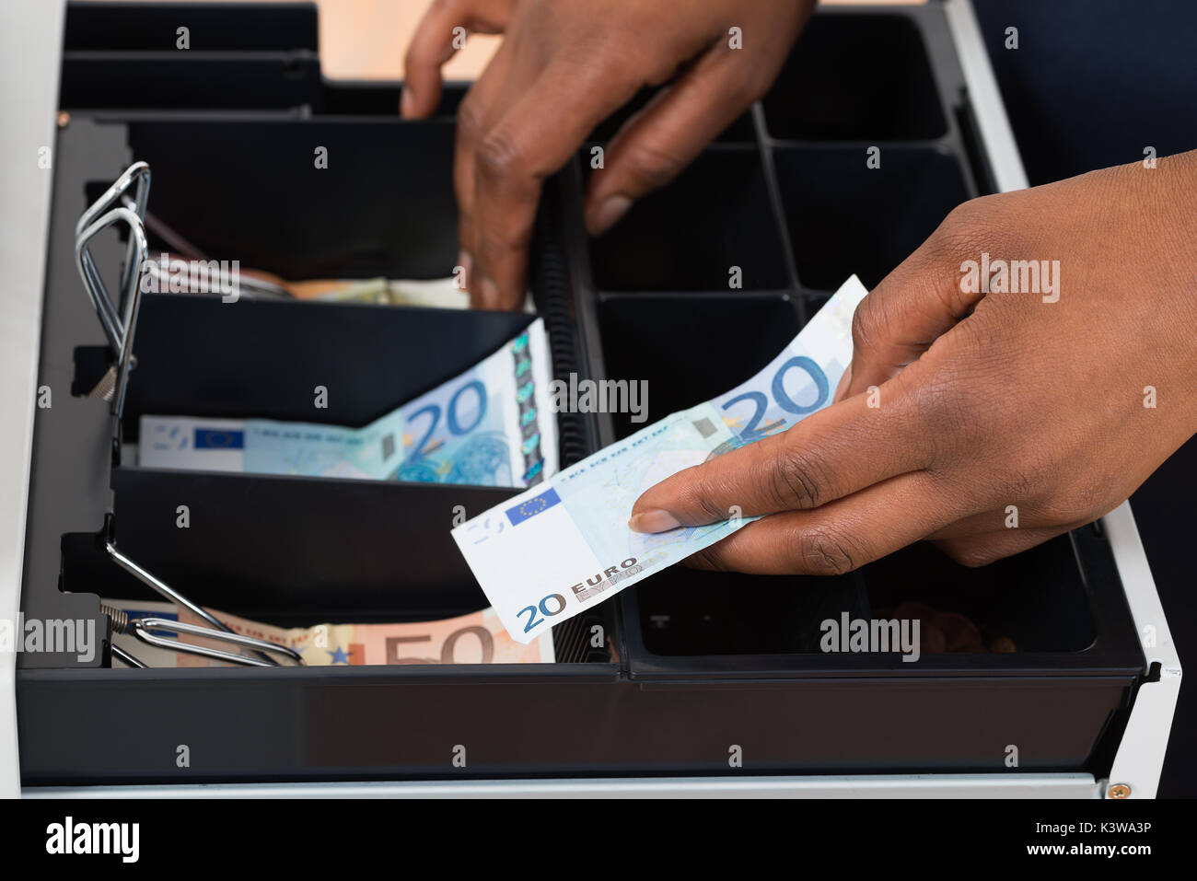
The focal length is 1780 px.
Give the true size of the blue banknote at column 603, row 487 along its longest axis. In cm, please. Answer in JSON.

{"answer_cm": 13.7}

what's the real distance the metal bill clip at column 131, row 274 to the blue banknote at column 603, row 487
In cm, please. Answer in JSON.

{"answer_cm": 14.9}

